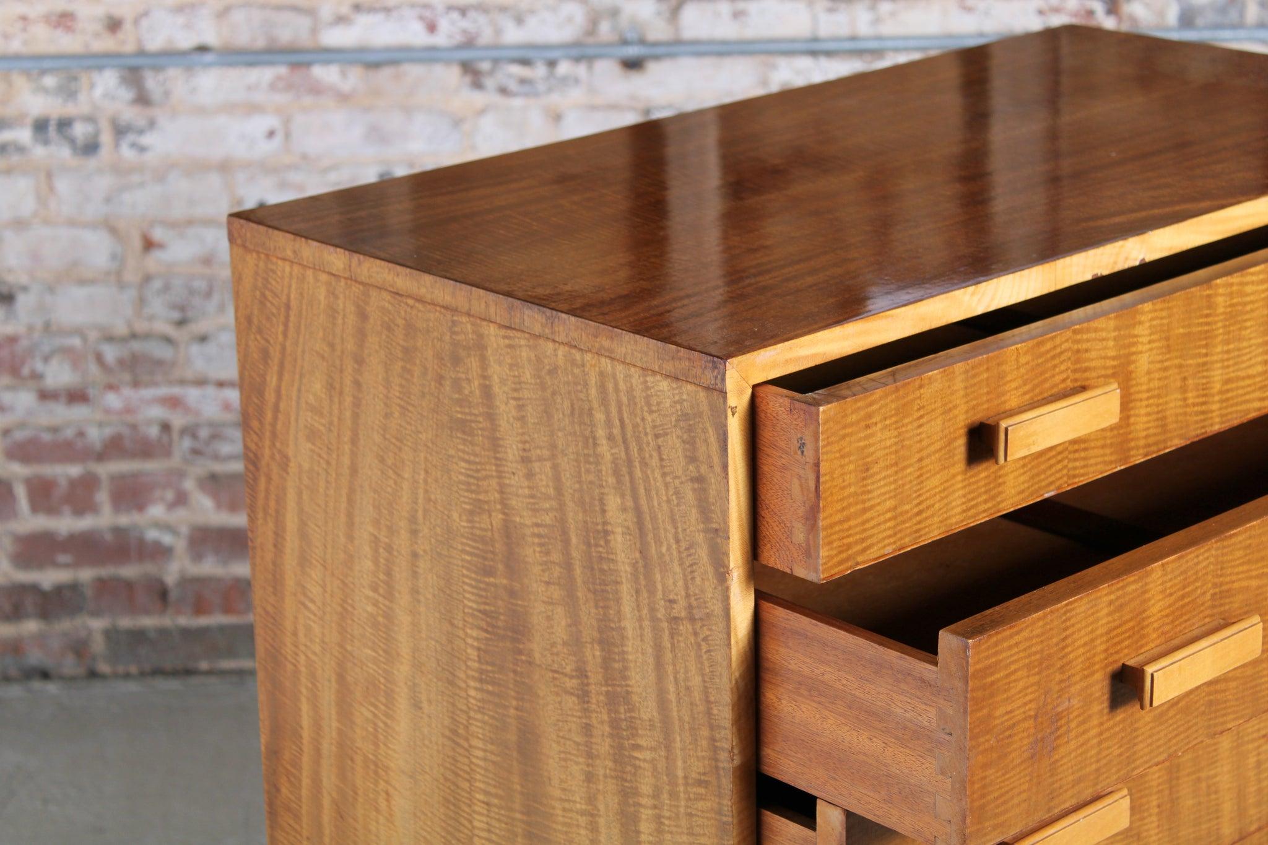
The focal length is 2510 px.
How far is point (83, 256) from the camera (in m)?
2.876
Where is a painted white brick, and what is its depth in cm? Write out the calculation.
Pixel: (264, 84)
Edges: (173, 88), (356, 80)
Size in the image = √((356 − 173)² + (88 − 80)²) = 183 px
Physical size ≈ 21.0 cm
Distance = focal length × physical size ÷ size in the image = 2510 × 21.0 ÷ 183 = 288.0 cm
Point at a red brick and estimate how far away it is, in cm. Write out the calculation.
Pixel: (91, 548)
Edges: (12, 551), (174, 543)
Size in the image = √((174 − 12)² + (551 − 543)²) = 162 px
Physical size ≈ 19.2 cm
Distance = focal length × physical size ÷ size in the image = 2510 × 19.2 ÷ 162 = 297.5 cm
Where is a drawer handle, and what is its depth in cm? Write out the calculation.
Pixel: (1051, 421)
Edges: (988, 442), (1119, 398)
Size in the image = √((1119 − 988)² + (442 − 398)²) = 138 px
Physical size ≈ 10.1 cm
Distance = focal length × physical size ÷ size in the image = 2510 × 10.1 ÷ 138 = 183.7 cm
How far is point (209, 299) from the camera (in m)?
2.902
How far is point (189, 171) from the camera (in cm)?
286.8
